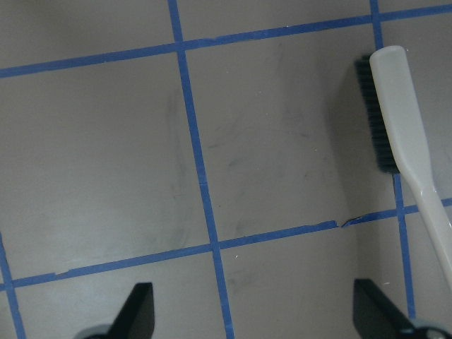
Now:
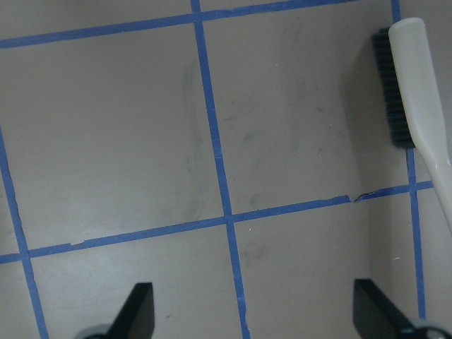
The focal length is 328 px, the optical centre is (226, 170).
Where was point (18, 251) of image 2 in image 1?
[2, 281]
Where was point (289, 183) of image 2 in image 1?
[275, 209]
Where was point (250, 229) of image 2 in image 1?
[236, 256]
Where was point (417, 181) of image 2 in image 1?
[405, 205]
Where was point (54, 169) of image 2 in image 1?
[38, 199]
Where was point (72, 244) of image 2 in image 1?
[56, 274]
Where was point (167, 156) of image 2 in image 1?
[152, 184]
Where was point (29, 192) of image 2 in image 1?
[13, 222]
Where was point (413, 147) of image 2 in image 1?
[398, 172]
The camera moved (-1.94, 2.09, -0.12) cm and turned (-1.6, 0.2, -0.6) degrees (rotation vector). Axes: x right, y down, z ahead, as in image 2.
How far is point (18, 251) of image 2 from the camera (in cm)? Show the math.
Match in image 1: (2, 281)
Lens distortion: small
With the camera's turn undone = (2, 281) rotated by (1.6, -0.2, 0.6) degrees = (1, 269)
Shift in y = 269 - 251 = 18 px
Pixels from centre = 269 - 170 = 99 px
Depth = (focal length * move down - pixels from centre * move ahead) / shift = (328 * 2.09 - 99 * (-0.12)) / 18 = (685.52 - (-11.88)) / 18 = 697.4 / 18 = 38.7 cm
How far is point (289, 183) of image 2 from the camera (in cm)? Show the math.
Match in image 1: (275, 209)
Lens distortion: small
With the camera's turn undone = (275, 209) rotated by (1.6, -0.2, 0.6) degrees = (273, 200)
Shift in y = 200 - 183 = 17 px
Pixels from centre = 200 - 170 = 30 px
Depth = (focal length * move down - pixels from centre * move ahead) / shift = (328 * 2.09 - 30 * (-0.12)) / 17 = (685.52 - (-3.6)) / 17 = 689.12 / 17 = 40.5 cm
